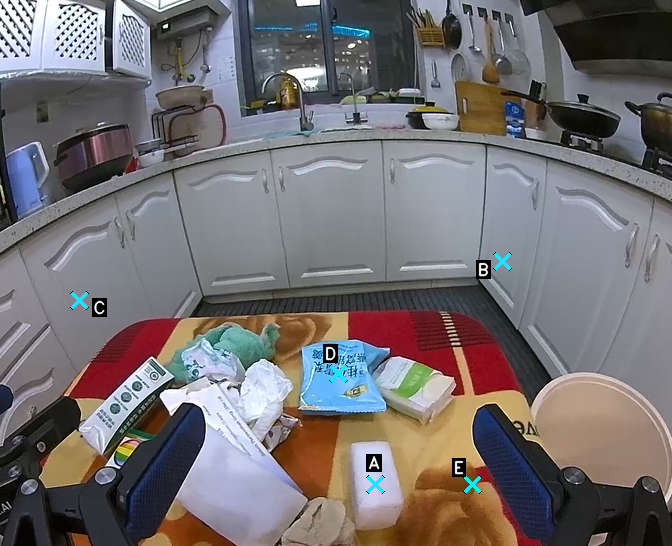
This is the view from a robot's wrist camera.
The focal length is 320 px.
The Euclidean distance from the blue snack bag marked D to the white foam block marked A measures 12.8 centimeters.
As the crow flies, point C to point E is 93.2 centimeters.
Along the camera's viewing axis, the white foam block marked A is 17.4 centimeters out.
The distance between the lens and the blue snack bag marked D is 29.2 centimeters.
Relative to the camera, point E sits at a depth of 19.5 centimeters.
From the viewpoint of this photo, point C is 65.5 centimeters away.
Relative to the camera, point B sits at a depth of 121.1 centimeters.
